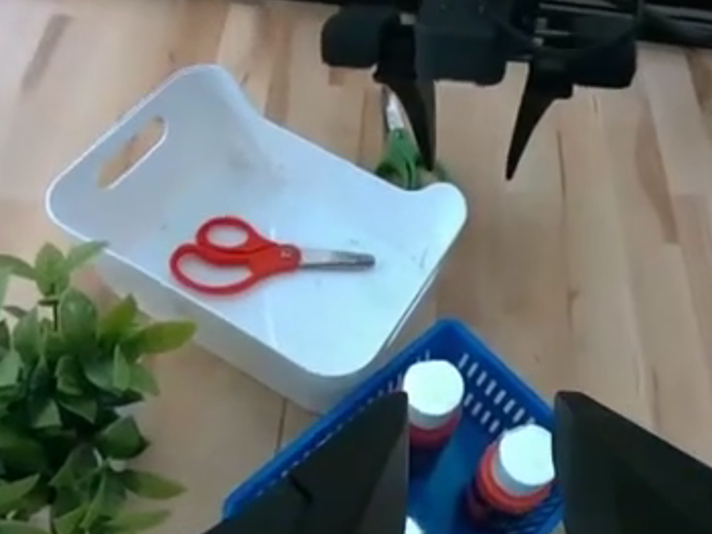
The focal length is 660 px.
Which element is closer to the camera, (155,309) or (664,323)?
(155,309)

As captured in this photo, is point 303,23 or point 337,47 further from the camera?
point 303,23

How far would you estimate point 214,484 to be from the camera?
35.9 cm

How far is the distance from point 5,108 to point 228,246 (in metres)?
0.206

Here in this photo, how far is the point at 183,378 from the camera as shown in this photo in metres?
0.391

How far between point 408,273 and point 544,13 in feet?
0.965

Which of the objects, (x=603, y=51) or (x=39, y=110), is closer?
(x=603, y=51)

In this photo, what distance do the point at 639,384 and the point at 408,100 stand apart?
0.233 m

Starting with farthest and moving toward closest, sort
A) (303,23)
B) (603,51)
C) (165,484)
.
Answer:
(303,23)
(603,51)
(165,484)

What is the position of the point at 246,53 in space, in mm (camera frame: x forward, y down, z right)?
(538, -167, -85)

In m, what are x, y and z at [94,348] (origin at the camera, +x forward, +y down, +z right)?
(0.263, 0.032, -0.100)

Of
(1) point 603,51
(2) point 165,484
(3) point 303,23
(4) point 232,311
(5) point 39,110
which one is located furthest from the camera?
(3) point 303,23

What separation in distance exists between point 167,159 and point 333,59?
0.392 ft

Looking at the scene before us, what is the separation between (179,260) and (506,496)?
248 millimetres

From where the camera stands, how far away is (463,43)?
1.078ft

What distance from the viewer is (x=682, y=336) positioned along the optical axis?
0.415 m

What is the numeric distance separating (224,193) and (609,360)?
27.4 centimetres

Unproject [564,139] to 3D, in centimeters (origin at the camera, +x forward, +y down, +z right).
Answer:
(50.5, -10.0, 16.3)

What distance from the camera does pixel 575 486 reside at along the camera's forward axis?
0.090 m

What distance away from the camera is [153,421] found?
14.82 inches

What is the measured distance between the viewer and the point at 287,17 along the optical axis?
563 millimetres

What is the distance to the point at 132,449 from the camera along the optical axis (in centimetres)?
26.3

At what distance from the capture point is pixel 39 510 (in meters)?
0.246
